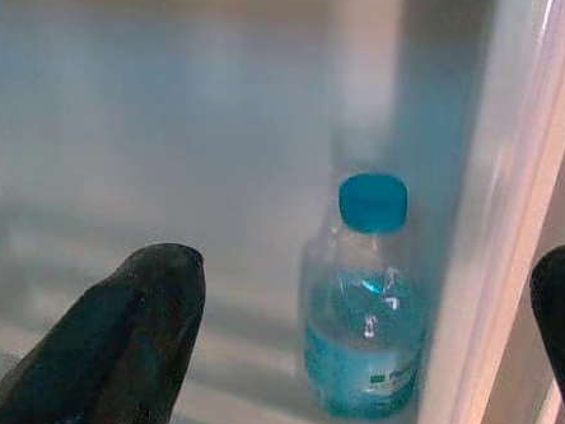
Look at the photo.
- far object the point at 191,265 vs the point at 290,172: The point at 290,172.
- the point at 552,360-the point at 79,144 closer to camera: The point at 552,360.
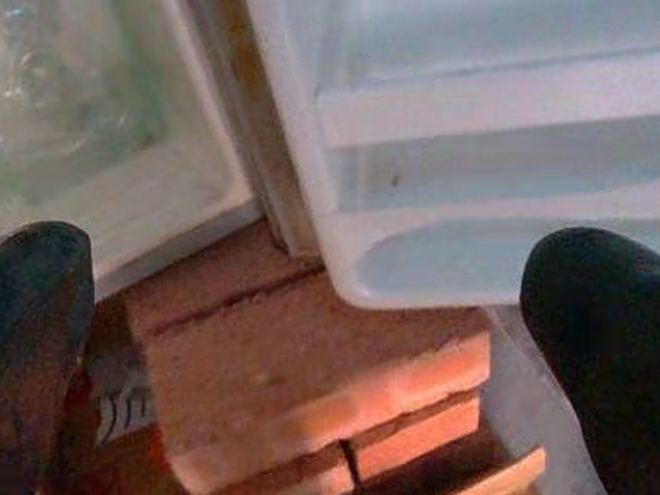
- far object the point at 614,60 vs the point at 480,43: The point at 480,43.
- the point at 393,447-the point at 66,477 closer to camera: The point at 393,447.
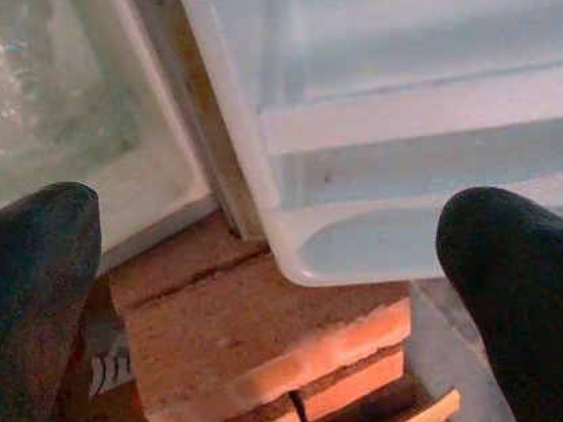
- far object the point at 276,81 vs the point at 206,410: The point at 206,410.
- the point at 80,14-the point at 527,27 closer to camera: The point at 527,27.
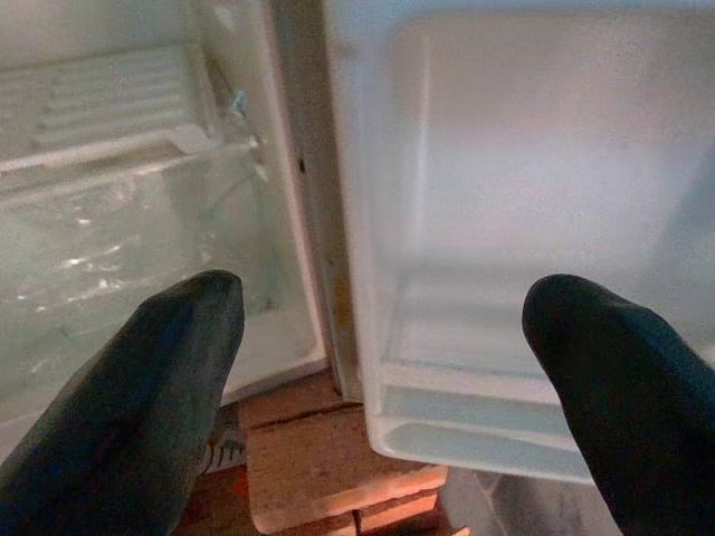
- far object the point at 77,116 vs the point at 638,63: The point at 77,116.
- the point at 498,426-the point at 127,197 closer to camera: The point at 498,426.
